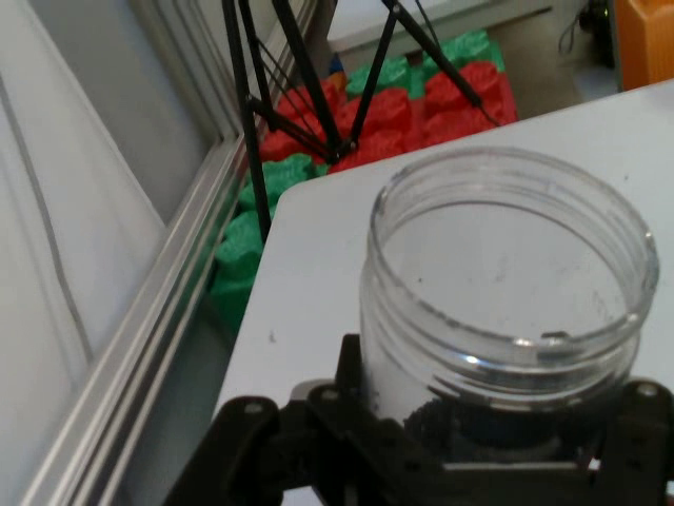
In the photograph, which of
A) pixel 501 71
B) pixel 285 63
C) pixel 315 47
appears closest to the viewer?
pixel 501 71

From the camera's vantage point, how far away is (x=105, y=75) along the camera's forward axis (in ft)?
2.814

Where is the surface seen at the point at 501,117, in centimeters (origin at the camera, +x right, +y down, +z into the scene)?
(23.6, -19.4, 91.6)

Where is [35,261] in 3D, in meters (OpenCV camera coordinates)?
(-0.316, 0.009, 0.673)

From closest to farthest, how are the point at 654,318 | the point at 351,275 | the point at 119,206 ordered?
the point at 654,318
the point at 351,275
the point at 119,206

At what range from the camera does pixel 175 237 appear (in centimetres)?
86.1

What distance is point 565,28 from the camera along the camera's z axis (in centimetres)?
220.4

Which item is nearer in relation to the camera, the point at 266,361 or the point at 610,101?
the point at 266,361

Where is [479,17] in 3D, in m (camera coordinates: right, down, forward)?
(0.266, -0.440, 1.196)

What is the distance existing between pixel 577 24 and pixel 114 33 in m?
1.640

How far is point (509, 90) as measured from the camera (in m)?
1.020

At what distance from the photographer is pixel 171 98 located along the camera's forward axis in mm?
1015

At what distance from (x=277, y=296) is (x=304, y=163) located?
1.297 feet

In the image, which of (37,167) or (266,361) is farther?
(37,167)

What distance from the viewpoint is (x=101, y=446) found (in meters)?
0.586

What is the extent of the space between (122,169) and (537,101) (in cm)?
139.9

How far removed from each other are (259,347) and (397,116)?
0.553 m

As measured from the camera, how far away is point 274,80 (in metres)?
1.247

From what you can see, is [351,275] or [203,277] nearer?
[351,275]

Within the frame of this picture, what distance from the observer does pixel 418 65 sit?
3.947ft

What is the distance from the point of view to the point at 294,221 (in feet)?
2.481

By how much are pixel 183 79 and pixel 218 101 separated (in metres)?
0.068

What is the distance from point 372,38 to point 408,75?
5.80 inches
